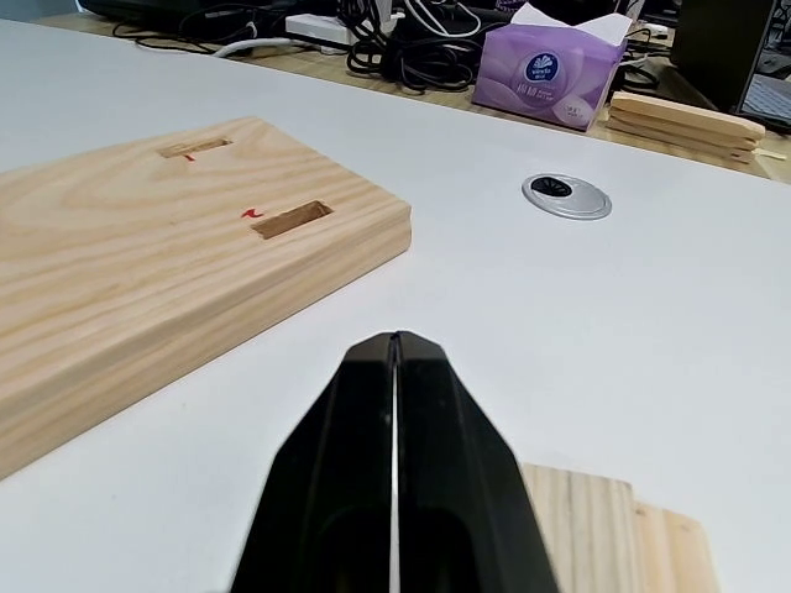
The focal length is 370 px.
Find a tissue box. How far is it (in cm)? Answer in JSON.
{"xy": [550, 74], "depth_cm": 35.1}
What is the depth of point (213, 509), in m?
0.103
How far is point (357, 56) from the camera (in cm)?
44.5
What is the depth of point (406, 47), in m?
0.420
